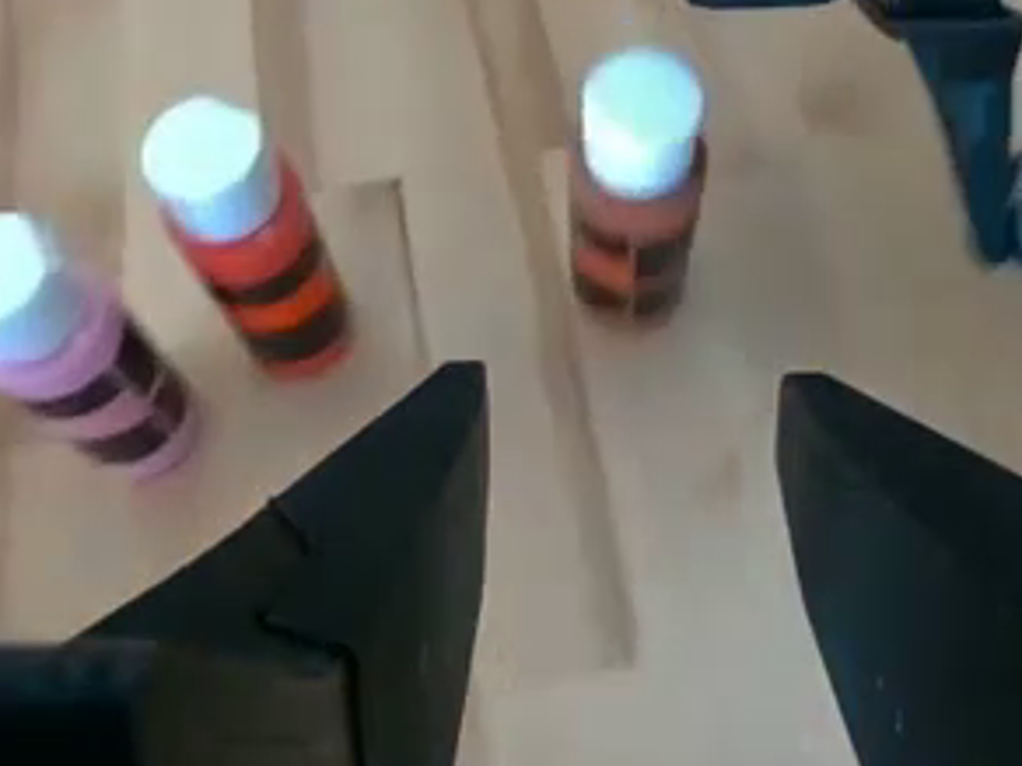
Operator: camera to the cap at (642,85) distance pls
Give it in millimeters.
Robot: About 254 mm.
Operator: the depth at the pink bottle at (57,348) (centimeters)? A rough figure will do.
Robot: That's 25 cm.
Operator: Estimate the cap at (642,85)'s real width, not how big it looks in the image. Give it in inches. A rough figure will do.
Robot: Looks like 1 in.
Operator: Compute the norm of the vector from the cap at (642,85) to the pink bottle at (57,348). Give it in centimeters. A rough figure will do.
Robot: Around 14 cm.
